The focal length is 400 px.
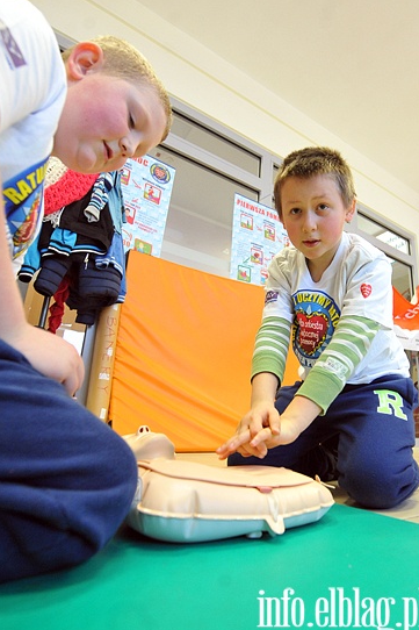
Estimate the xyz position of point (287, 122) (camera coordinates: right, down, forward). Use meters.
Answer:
(0.57, -1.42, 2.90)

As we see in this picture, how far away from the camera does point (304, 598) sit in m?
0.37

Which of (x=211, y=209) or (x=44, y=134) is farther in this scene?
(x=211, y=209)

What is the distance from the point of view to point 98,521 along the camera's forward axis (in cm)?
40

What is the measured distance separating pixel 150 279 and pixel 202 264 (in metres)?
0.44

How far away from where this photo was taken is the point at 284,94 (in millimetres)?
2859

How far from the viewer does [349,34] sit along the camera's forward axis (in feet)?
7.85

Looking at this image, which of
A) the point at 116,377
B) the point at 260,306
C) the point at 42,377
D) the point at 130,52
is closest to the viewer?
the point at 42,377

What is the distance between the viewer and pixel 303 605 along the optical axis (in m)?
0.36

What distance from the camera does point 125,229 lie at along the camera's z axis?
192 centimetres

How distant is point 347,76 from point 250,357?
2.09 metres

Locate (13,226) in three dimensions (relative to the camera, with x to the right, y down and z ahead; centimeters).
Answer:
(-26, -12, 52)

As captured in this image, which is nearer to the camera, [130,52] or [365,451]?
[130,52]

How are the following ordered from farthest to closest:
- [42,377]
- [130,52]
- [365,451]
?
[365,451] → [130,52] → [42,377]

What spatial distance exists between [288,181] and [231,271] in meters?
1.37

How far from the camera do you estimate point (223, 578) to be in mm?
414

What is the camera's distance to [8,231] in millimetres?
504

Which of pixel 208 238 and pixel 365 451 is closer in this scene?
pixel 365 451

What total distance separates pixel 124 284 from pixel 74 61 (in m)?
1.00

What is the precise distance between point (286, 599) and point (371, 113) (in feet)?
11.1

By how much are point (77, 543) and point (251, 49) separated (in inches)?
113

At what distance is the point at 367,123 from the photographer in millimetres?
3098

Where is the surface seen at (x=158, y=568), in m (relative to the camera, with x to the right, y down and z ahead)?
(-0.06, 0.27, 0.43)
